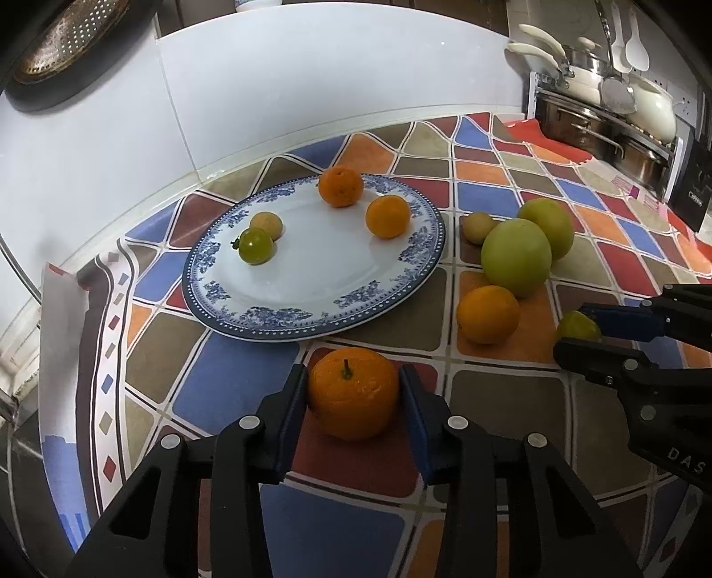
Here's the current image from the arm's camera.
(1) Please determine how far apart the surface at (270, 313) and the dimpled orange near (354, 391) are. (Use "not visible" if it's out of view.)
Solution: 8.5 cm
